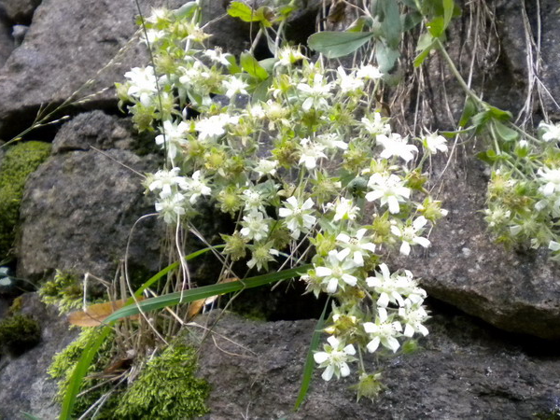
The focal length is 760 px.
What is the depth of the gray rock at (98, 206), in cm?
49.3
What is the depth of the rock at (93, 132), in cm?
52.6
